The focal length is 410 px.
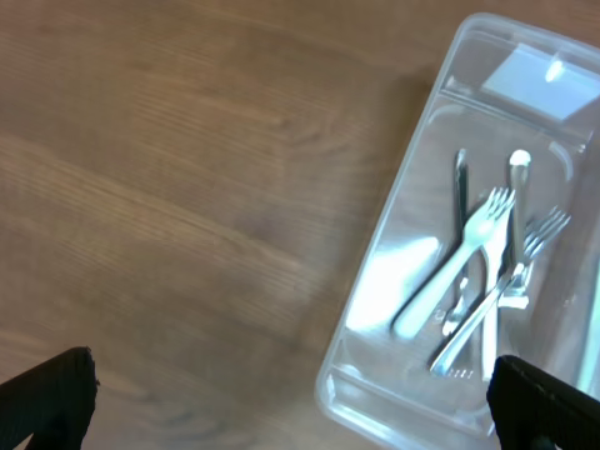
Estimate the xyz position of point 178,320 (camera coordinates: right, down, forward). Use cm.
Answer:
(-11.1, 8.7, 36.8)

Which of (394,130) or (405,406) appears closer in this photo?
(405,406)

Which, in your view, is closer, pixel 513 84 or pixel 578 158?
pixel 513 84

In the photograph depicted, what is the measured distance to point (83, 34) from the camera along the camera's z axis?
0.41 m

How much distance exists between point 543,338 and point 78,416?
392mm

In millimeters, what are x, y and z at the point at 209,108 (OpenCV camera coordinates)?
(-90, -116, 401)

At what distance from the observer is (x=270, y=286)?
374mm

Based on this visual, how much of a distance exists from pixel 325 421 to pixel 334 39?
36.7 cm

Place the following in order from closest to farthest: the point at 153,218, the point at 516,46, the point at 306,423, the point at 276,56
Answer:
the point at 516,46 → the point at 306,423 → the point at 153,218 → the point at 276,56

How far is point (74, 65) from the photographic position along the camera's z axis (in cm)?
40.7

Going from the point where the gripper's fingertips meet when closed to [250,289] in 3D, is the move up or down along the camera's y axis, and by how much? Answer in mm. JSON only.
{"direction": "down", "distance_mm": 25}

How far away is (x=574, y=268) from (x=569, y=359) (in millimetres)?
83

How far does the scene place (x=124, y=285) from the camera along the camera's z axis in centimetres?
37.3

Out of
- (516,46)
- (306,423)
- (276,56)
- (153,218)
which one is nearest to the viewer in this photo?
(516,46)

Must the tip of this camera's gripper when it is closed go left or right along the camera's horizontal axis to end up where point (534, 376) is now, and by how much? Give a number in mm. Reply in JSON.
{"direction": "right", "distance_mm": 49}

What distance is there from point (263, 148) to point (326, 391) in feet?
0.76

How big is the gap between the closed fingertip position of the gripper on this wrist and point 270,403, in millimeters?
292

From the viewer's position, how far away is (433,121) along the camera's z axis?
0.40 m

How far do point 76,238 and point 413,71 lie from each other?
14.40 inches

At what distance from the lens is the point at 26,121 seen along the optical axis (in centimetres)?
39.7

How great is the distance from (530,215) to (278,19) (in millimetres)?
317

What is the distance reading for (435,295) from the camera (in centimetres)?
36.3

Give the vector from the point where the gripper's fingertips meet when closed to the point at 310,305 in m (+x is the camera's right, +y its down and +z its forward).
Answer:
(0.012, 0.040, 0.277)

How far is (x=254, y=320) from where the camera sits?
36.9 cm

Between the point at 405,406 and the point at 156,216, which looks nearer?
the point at 405,406

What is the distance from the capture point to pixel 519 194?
0.39 metres

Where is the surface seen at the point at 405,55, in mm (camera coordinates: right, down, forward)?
(107, -172, 412)
